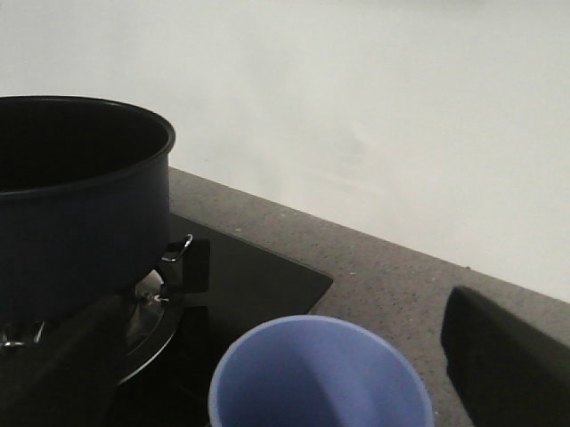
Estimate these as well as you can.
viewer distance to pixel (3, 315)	0.226 metres
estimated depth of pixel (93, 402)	0.098 metres
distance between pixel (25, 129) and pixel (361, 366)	0.312 metres
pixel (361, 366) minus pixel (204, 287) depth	-0.145 metres
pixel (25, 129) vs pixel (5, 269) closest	pixel (5, 269)
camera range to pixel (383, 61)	0.429 metres
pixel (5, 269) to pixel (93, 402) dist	0.152 metres
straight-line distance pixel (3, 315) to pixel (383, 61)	0.371 metres
